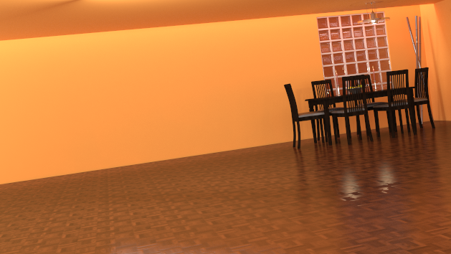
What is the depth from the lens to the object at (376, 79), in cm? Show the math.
Edges: (375, 71), (375, 90)
True size across the line of sight ~ 24.3 cm
Apparent size = 90 - 71 = 19 px
Focal length ~ 640 px
Distance = focal length * true size / apparent size = 640 * 24.3 / 19 = 818.5 cm
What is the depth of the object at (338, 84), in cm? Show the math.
Edges: (337, 69), (337, 95)
True size across the line of sight ~ 32.6 cm
Apparent size = 95 - 69 = 26 px
Distance = focal length * true size / apparent size = 640 * 32.6 / 26 = 802.5 cm
